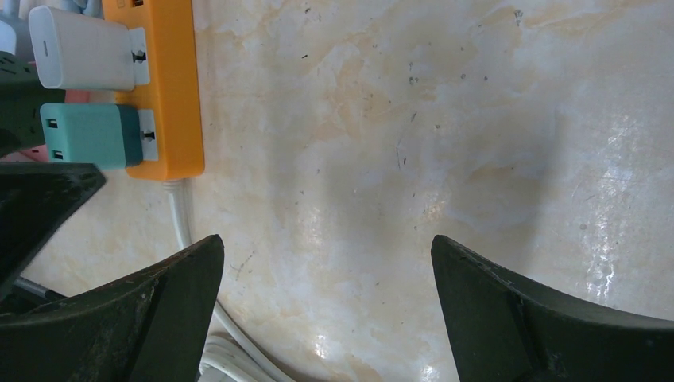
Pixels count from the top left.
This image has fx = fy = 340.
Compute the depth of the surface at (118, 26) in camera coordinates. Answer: 21.1 centimeters
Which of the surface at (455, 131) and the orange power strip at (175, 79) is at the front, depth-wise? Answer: the surface at (455, 131)
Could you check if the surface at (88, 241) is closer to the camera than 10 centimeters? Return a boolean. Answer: false
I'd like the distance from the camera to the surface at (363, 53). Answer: 18.2 centimeters
